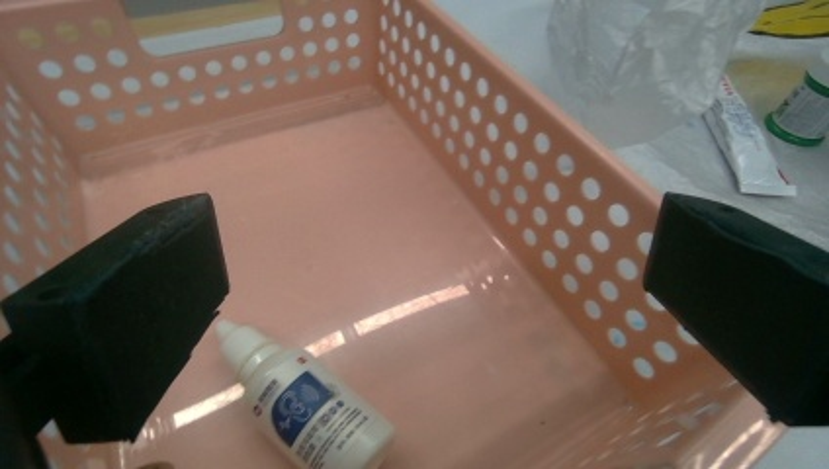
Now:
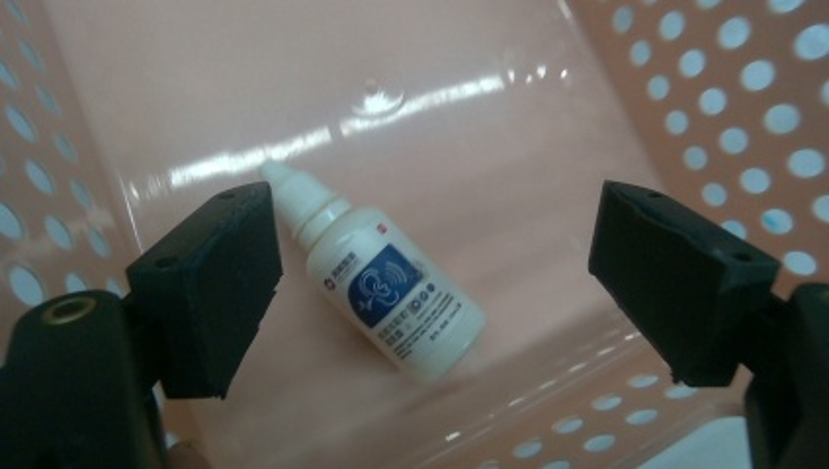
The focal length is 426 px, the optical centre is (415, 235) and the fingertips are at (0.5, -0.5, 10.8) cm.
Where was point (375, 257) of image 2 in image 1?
[293, 381]
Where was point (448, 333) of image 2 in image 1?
[354, 441]
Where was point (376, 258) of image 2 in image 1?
[294, 383]
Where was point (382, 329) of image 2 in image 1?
[298, 446]
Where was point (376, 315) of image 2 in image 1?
[293, 432]
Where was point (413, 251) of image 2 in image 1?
[329, 376]
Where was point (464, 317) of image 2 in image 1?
[370, 428]
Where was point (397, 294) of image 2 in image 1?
[310, 410]
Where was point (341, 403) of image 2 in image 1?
out of view
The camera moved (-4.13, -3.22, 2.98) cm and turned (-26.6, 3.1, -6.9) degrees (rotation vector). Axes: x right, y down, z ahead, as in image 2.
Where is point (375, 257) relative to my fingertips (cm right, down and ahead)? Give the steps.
Match in image 1: (293, 381)
Lens distortion: small
With the camera's turn undone = (293, 381) rotated by (26.6, -3.1, 6.9) degrees = (268, 162)
Parallax in x = 268 − 375 = -107 px
Pixels from centre = 268 − 415 = -147 px
Depth = (focal length × move right − pixels from centre × move ahead) ÷ parallax = (426 × (-4.13) − (-147) × 2.98) ÷ (-107) = (-1759.38 − (-438.06)) ÷ (-107) = -1321.32 ÷ (-107) = 12.3 cm
Right of the camera = (x − centre x) × depth ÷ focal length = (375 − 415) × 12.3 ÷ 426 = -1.2 cm
Down from the camera = (y − centre y) × depth ÷ focal length = (257 − 235) × 12.3 ÷ 426 = 0.6 cm
From the fingertips = (right, down, depth) − fingertips = (-1.2, 0.6, 12.3) − (0.5, -0.5, 10.8) = (-1.7, 1.1, 1.5) cm
Between the fingers? maybe
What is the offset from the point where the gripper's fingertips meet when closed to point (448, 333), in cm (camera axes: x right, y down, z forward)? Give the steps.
Match in image 1: (354, 441)
Lens distortion: small
With the camera's turn undone = (354, 441) rotated by (26.6, -3.1, 6.9) degrees = (326, 221)
Parallax in x = 326 − 448 = -122 px
Pixels from centre = 326 − 415 = -89 px
Depth = (focal length × move right − pixels from centre × move ahead) ÷ parallax = (426 × (-4.13) − (-89) × 2.98) ÷ (-122) = (-1759.38 − (-265.22)) ÷ (-122) = -1494.16 ÷ (-122) = 12.2 cm
Right of the camera = (x − centre x) × depth ÷ focal length = (448 − 415) × 12.2 ÷ 426 = 0.9 cm
Down from the camera = (y − centre y) × depth ÷ focal length = (333 − 235) × 12.2 ÷ 426 = 2.8 cm
From the fingertips = (right, down, depth) − fingertips = (0.9, 2.8, 12.2) − (0.5, -0.5, 10.8) = (0.4, 3.3, 1.4) cm
Between the fingers? no
